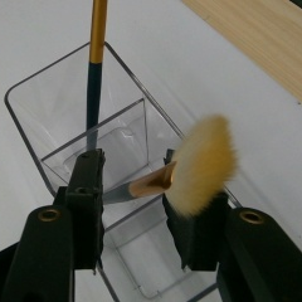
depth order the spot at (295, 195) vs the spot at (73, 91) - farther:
The spot at (295, 195)
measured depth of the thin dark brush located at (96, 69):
0.145 m
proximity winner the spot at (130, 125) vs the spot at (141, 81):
The spot at (130, 125)
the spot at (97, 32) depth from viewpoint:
0.133 m
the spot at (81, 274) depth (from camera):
0.193 m
